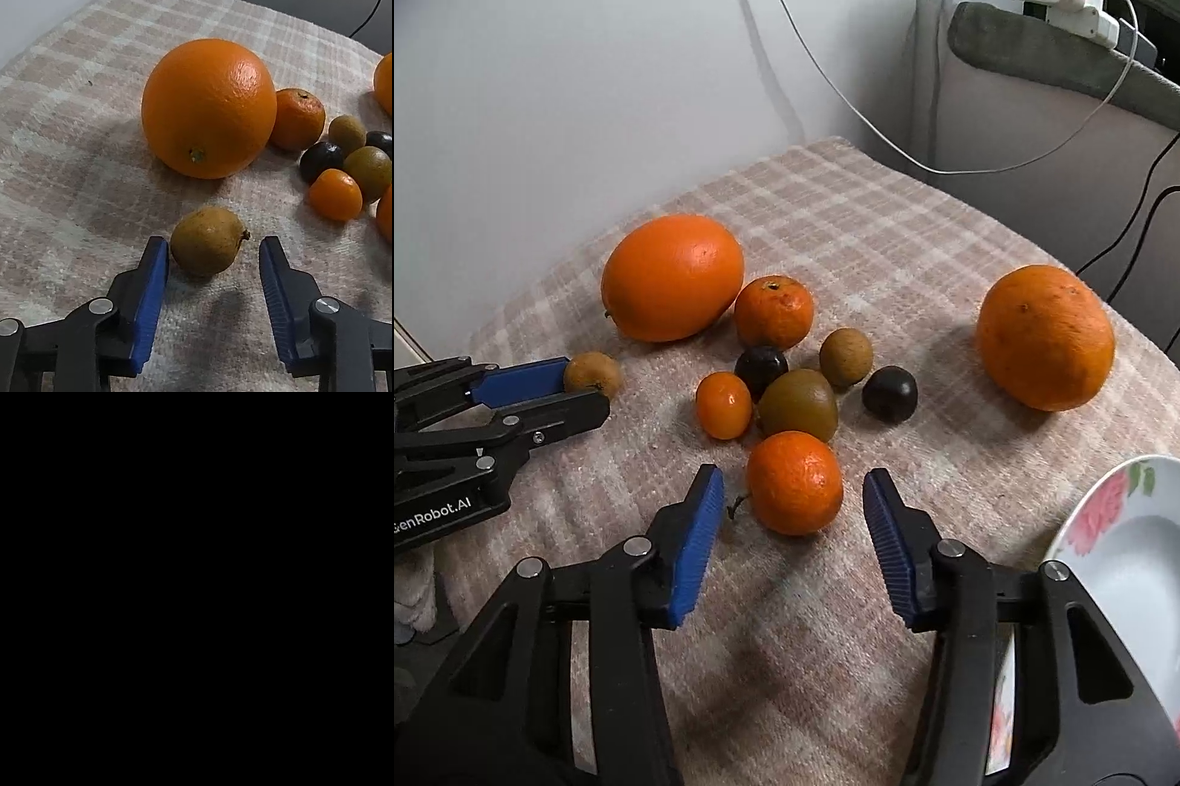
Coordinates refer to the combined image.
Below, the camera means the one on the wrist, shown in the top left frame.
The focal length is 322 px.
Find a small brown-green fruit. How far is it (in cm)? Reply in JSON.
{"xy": [207, 248], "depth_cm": 10.9}
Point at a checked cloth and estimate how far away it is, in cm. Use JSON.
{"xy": [12, 156], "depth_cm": 13.8}
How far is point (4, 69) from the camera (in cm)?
17.9
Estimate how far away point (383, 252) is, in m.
0.150
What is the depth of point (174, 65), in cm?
12.9
